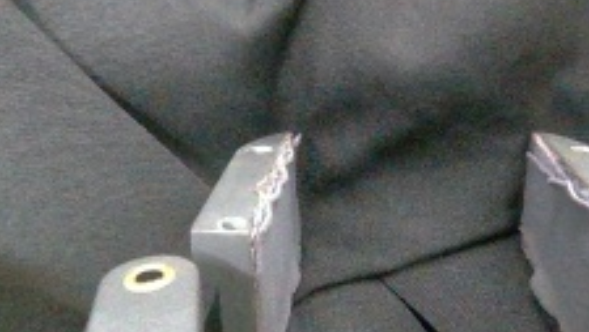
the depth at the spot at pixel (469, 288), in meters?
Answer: 0.100
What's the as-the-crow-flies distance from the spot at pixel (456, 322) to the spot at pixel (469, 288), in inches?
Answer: 0.3
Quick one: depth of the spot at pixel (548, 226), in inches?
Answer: 3.5
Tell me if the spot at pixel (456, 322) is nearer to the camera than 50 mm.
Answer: No
